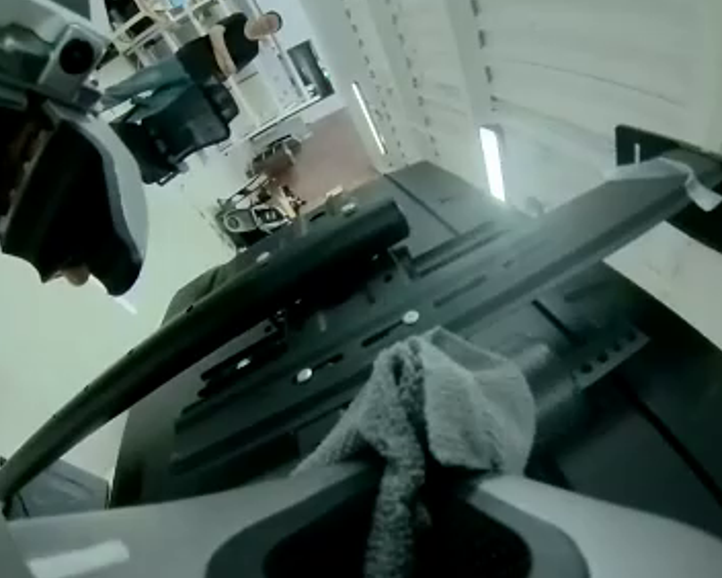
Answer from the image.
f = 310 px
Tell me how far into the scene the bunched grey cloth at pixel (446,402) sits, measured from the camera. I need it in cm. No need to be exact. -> 9 centimetres.
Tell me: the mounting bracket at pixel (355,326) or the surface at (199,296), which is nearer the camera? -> The mounting bracket at pixel (355,326).
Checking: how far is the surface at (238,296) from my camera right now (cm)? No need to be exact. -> 28 centimetres.
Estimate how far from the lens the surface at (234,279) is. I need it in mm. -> 289 millimetres.
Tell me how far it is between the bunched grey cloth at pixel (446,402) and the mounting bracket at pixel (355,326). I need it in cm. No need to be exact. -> 15 centimetres.
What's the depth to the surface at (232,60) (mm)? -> 2299 millimetres.
